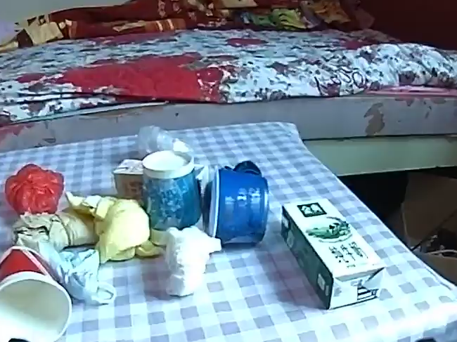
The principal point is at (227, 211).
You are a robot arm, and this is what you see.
Input: From the gripper camera's point of view, where exactly is the blue cup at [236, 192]? Please answer with x, y, z in meters using the axes x right, y down, z forward.
Output: (0.018, -0.026, 0.409)
